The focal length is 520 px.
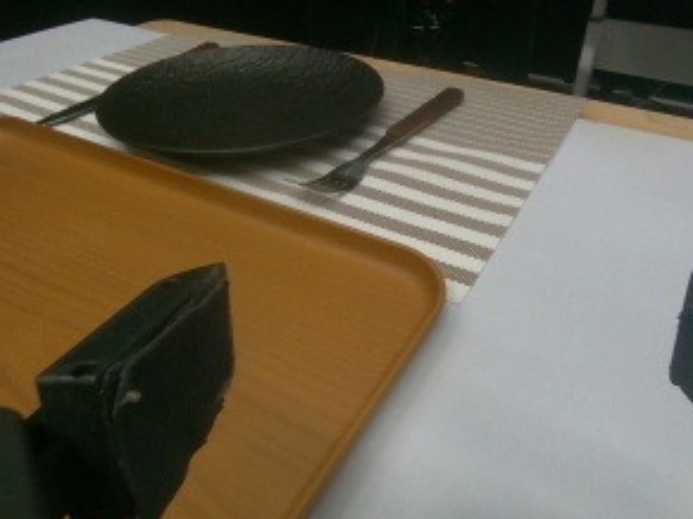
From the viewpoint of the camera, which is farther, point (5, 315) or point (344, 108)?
point (344, 108)

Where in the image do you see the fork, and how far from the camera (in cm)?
[391, 139], 36.6 cm

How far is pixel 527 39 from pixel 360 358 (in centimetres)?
175.4

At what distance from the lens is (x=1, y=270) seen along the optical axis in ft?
0.910

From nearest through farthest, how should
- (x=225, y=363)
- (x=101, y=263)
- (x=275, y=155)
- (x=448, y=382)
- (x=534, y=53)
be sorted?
(x=225, y=363) < (x=448, y=382) < (x=101, y=263) < (x=275, y=155) < (x=534, y=53)

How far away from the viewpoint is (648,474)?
171 mm

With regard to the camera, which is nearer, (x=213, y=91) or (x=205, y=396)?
(x=205, y=396)

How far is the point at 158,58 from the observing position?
54.0 cm

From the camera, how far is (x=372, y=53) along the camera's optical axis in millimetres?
1633

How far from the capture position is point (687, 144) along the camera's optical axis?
1.175ft

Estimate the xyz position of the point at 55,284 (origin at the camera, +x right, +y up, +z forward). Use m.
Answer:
(-0.140, -0.012, 0.266)

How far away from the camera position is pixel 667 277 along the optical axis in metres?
0.249

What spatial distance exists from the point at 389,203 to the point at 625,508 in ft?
0.661

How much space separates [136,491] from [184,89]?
417mm

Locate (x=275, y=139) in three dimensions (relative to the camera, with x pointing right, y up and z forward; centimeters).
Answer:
(-4.6, 8.0, 34.9)

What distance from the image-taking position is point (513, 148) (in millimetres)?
360

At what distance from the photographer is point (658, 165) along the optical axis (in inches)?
13.20

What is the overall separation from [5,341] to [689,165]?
0.407 m
